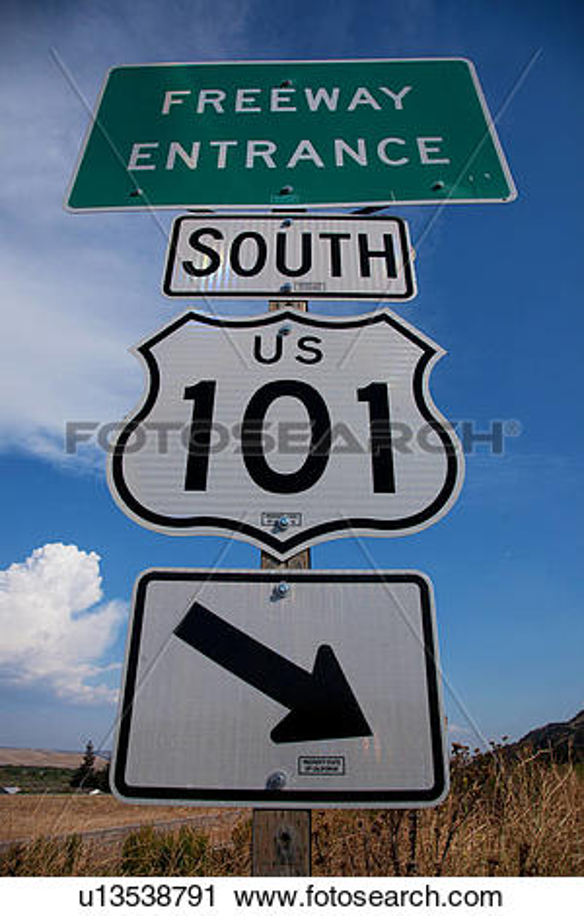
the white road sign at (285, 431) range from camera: 118.7 cm
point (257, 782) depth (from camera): 94.9 cm
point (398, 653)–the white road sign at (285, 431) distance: 47.9 cm
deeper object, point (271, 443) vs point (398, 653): point (271, 443)
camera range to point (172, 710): 98.5 cm
